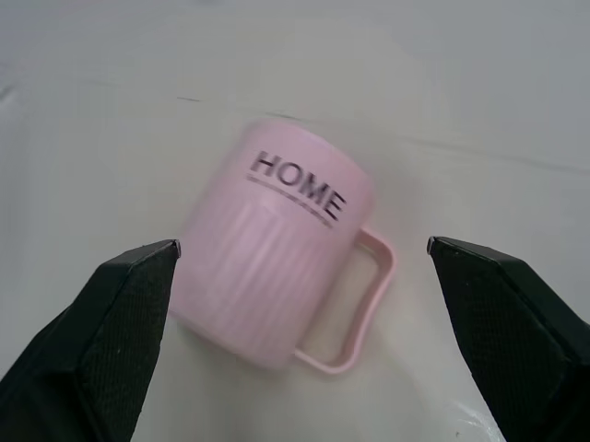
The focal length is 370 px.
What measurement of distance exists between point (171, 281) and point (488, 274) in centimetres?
7.5

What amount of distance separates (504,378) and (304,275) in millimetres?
91

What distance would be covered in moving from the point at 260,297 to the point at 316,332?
0.184ft

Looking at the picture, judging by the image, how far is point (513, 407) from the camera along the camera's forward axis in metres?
0.07

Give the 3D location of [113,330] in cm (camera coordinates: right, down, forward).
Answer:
(-3.1, 2.0, 6.3)

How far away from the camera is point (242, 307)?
14.6 cm

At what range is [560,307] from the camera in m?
0.06

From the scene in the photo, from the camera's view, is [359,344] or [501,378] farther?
[359,344]

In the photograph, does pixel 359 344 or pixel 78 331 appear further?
pixel 359 344

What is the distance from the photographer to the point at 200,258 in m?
0.16

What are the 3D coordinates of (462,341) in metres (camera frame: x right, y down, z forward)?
(0.041, 0.029, 0.085)

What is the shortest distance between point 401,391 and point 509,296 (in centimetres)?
11.8

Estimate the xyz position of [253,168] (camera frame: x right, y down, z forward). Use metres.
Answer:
(-0.016, -0.023, 0.165)

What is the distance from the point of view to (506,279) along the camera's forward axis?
6.9 cm

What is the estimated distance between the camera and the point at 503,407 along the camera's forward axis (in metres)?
0.07

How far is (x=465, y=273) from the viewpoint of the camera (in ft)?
0.27

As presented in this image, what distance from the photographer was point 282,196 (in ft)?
0.51

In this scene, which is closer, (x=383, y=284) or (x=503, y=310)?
(x=503, y=310)

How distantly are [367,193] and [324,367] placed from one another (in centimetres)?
8.9

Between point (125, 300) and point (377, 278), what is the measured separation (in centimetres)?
15.0

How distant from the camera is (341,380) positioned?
0.574ft
